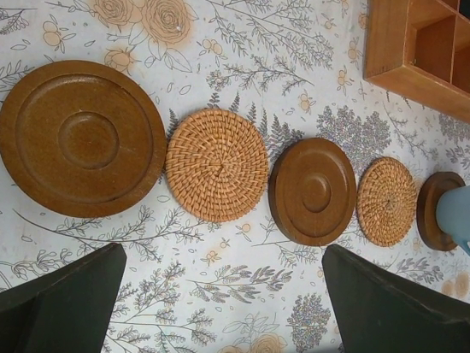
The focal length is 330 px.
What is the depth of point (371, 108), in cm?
38.4
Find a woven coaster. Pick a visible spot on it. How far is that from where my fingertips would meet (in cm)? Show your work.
Where the fingertips would meet: at (222, 249), depth ≈ 14.9 cm
Woven coaster: at (216, 155), depth ≈ 28.3 cm
Forward = object depth − fingertip depth = 28.3 − 14.9 = 13.4 cm
Right of the fingertips ≈ -0.8 cm
Down from the fingertips ≈ -6.3 cm
Distance = √(forward² + right² + down²) = √(13.4² + (-0.8)² + (-6.3)²) = 14.8 cm
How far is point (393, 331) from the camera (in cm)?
8.9
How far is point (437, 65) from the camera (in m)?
0.39
